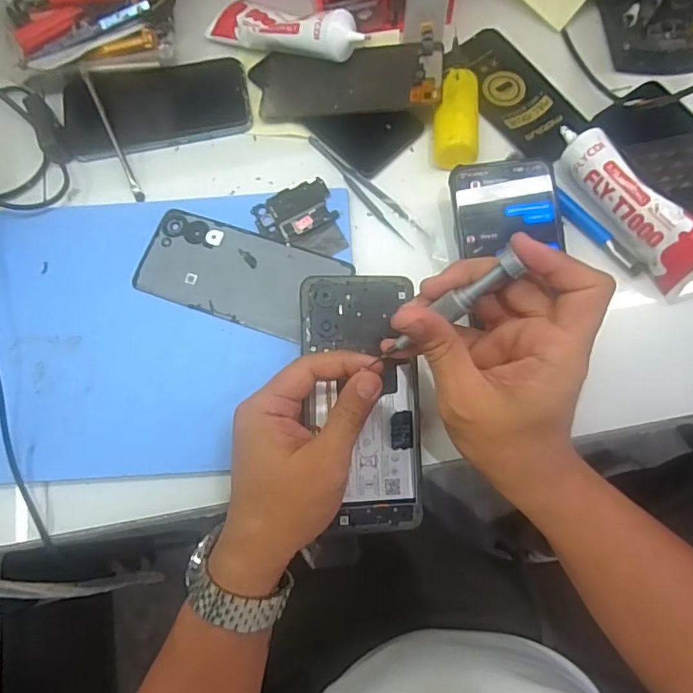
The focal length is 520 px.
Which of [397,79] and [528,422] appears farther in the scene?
[397,79]

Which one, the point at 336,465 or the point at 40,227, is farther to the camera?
the point at 40,227

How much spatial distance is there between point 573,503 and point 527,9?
45.3cm

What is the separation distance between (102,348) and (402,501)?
0.815 feet

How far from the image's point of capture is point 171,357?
38.3 centimetres

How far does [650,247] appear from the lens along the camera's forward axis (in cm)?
38.3

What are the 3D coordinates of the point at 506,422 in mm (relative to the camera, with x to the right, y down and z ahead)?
(83, 40, 269)

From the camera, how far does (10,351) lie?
1.269 feet

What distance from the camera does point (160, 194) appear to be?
0.434m

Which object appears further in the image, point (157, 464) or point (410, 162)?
point (410, 162)

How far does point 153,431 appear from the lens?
37.1 centimetres

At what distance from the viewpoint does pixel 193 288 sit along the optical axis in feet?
1.307

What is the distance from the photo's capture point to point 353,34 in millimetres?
419

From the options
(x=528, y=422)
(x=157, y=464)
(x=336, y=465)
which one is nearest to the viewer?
(x=528, y=422)

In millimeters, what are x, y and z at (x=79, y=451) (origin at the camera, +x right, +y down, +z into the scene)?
(-191, 75, 368)

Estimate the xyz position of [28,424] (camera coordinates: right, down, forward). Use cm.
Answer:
(-22.9, 5.7, 37.2)

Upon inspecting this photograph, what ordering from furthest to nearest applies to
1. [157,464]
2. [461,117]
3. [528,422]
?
1. [461,117]
2. [157,464]
3. [528,422]

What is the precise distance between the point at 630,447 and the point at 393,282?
0.971 m

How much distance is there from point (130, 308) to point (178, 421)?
0.324 feet

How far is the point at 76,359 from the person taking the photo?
0.389m

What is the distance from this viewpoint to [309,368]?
31.3 centimetres

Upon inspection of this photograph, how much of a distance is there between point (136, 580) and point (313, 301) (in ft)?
1.074

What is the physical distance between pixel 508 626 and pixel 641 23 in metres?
0.560
